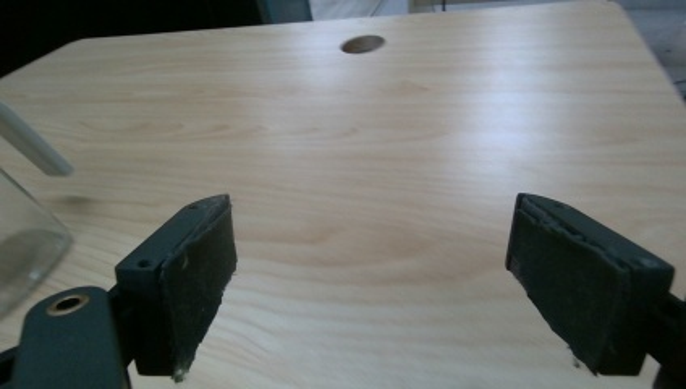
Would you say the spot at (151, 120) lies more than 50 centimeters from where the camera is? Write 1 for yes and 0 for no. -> 0
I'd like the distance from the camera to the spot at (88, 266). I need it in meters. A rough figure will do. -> The spot at (88, 266) sits about 0.22 meters away.
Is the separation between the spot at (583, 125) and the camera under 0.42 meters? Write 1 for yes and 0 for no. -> 1
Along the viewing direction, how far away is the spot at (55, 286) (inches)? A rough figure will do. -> Its depth is about 8 inches.
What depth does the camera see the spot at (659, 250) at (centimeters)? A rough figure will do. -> It's about 16 centimeters away.
